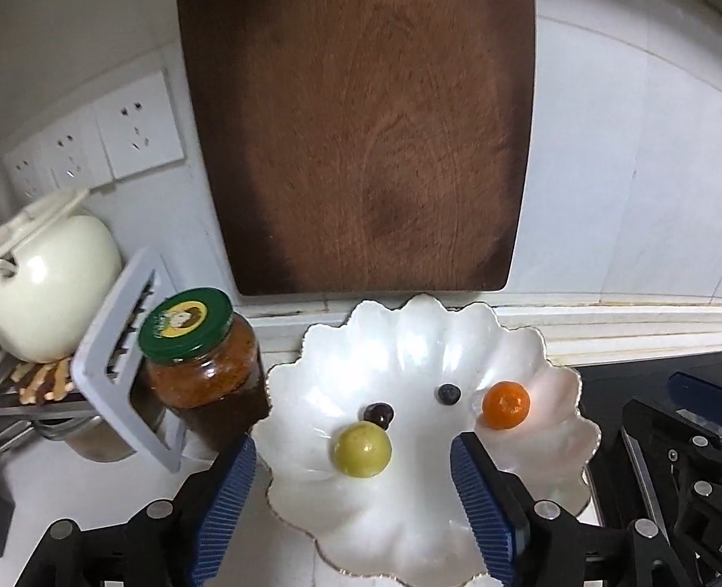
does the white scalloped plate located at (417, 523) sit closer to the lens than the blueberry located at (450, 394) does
Yes

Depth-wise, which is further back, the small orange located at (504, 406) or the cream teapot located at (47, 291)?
small orange

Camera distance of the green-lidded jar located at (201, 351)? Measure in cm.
24.0

